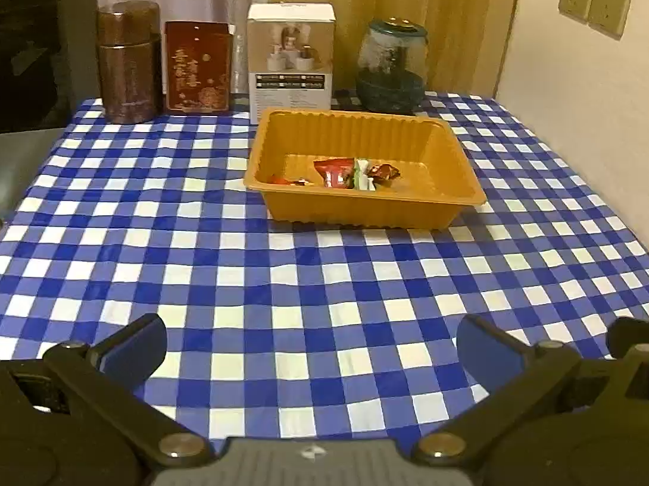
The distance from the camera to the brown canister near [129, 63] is 65 centimetres.
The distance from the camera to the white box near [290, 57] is 67 centimetres.
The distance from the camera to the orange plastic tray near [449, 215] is 51 centimetres.
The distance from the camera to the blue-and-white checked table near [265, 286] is 44 centimetres.
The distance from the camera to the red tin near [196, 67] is 69 centimetres.
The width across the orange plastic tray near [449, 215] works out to 28 centimetres.
